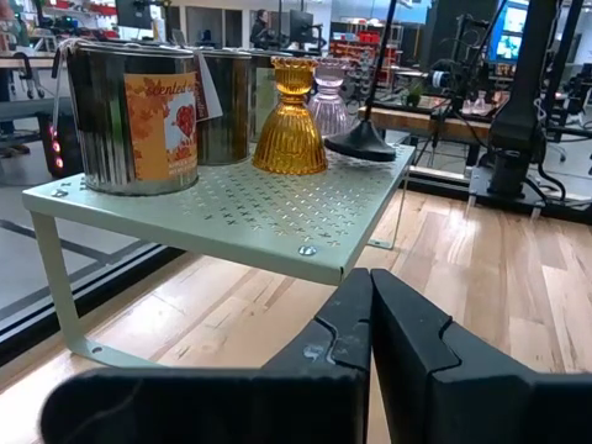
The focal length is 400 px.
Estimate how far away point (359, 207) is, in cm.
27.3
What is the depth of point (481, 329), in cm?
38.3
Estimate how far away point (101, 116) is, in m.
0.24
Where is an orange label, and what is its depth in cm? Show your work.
Pixel: (159, 93)
Edges: (160, 74), (163, 179)
Size in the image = sqrt((163 - 160)**2 + (179 - 74)**2) = 105 px
True size ~ 6.6 cm
Depth = focal length * true size / size in the image = 400 * 6.6 / 105 = 25.1 cm
